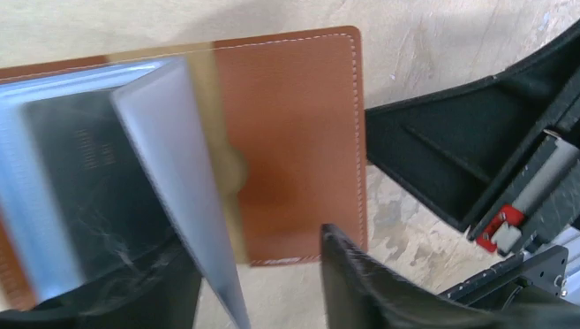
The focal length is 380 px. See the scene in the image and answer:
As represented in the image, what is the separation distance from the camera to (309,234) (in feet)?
0.561

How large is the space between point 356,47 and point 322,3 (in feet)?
0.189

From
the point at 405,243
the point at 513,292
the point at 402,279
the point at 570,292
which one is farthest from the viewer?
the point at 570,292

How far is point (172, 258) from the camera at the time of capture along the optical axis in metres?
0.102

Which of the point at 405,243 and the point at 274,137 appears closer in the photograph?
the point at 274,137

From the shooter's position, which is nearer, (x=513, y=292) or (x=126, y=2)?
(x=126, y=2)

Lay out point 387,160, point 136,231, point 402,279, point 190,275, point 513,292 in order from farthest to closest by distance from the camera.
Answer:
point 513,292
point 387,160
point 136,231
point 190,275
point 402,279

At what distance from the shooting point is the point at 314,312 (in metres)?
0.238

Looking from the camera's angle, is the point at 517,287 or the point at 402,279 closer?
the point at 402,279

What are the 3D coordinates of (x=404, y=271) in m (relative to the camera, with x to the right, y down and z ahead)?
(0.083, 0.077, 0.277)

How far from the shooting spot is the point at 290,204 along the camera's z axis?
164 mm

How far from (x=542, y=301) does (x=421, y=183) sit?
25.0 cm

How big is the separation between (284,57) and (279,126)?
0.087 ft

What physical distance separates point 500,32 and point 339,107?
18.7cm

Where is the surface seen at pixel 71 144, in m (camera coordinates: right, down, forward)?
(-0.072, -0.007, 0.123)

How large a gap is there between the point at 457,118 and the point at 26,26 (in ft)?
0.563

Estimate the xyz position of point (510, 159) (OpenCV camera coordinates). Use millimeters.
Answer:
(85, -2, 148)

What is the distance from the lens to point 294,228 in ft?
0.554

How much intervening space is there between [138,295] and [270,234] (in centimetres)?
9.7

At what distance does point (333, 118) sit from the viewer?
0.151 m

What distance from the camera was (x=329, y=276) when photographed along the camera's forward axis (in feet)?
0.380

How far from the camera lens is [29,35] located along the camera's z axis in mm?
129

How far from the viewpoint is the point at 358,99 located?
149mm
